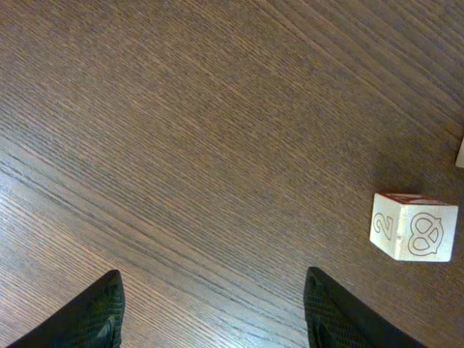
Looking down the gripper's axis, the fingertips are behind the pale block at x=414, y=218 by 6.4 cm.
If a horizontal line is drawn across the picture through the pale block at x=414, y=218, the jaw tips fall below it.
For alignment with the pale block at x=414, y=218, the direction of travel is right.
